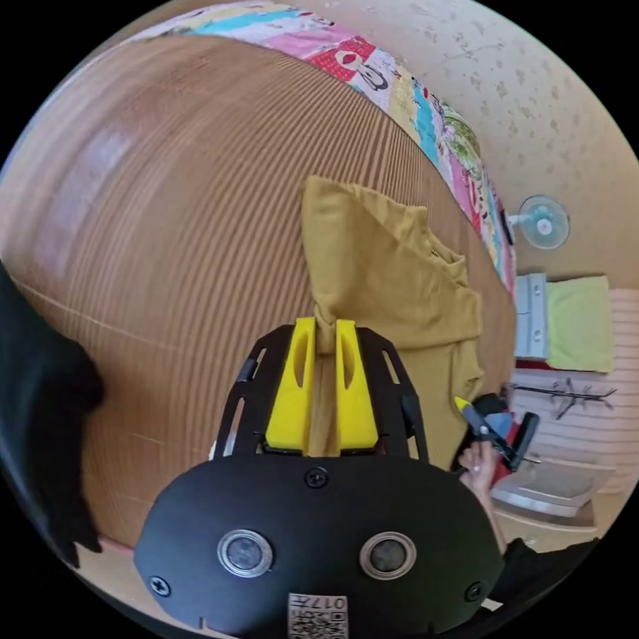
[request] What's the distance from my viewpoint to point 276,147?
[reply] 7.6 in or so.
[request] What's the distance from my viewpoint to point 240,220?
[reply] 7.0 in or so.
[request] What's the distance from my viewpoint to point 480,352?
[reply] 19.5 in or so.
